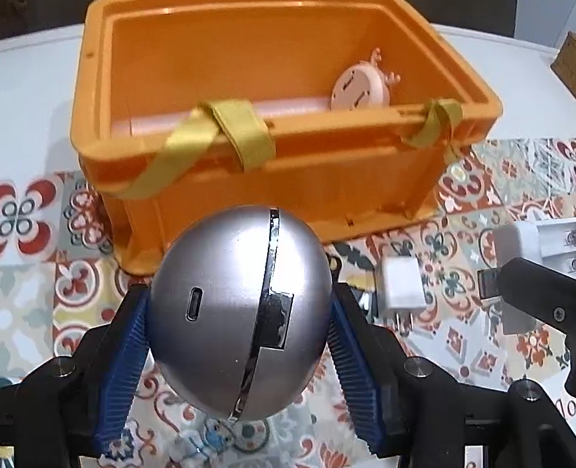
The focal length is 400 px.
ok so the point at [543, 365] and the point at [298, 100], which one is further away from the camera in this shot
point at [298, 100]
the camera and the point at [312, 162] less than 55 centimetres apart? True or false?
True.
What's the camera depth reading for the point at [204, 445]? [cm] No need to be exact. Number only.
23
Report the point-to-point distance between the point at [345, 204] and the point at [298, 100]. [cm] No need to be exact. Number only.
16
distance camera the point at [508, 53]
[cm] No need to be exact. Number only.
64
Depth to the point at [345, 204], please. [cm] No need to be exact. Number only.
32
